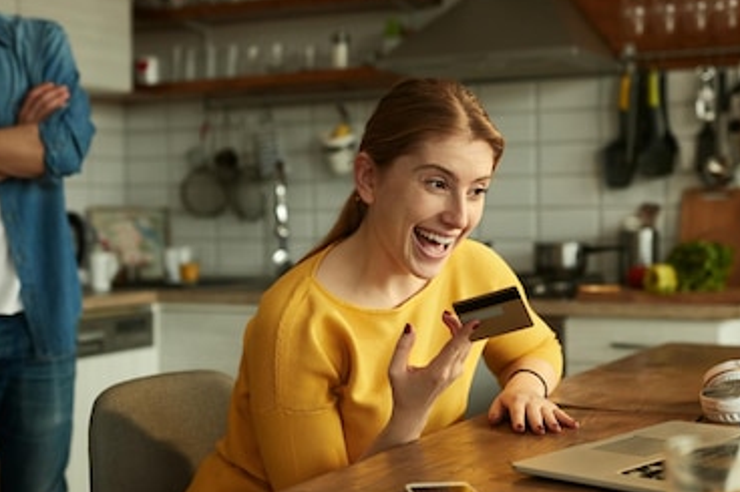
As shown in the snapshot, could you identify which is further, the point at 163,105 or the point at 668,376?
the point at 163,105

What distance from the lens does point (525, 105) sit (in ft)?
12.5

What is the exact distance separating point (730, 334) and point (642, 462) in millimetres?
1997

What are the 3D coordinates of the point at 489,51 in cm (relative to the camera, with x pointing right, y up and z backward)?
(35, 57, -346)

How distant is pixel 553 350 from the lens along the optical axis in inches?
67.4

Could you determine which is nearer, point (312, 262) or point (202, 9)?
point (312, 262)

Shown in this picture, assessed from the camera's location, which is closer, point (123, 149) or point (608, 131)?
point (608, 131)

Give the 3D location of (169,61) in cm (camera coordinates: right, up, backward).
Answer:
(-75, 70, -444)

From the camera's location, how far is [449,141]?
146 cm

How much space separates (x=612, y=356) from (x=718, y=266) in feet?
1.45

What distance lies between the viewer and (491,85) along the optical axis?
12.7ft

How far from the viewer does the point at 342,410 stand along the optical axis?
1.44 meters

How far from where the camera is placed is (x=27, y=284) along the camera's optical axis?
2336 millimetres

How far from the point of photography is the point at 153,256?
4.32 metres

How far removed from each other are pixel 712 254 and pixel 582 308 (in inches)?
17.3

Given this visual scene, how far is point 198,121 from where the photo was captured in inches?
172

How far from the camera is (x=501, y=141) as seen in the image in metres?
1.55

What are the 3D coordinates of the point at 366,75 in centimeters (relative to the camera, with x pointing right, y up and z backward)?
(-1, 55, -380)

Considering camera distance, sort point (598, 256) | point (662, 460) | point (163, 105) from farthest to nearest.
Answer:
1. point (163, 105)
2. point (598, 256)
3. point (662, 460)

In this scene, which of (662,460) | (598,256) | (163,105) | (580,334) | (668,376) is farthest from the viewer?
(163,105)

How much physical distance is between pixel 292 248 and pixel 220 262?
31cm

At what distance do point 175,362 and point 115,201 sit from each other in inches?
39.0

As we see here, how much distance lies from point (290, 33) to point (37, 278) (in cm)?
206
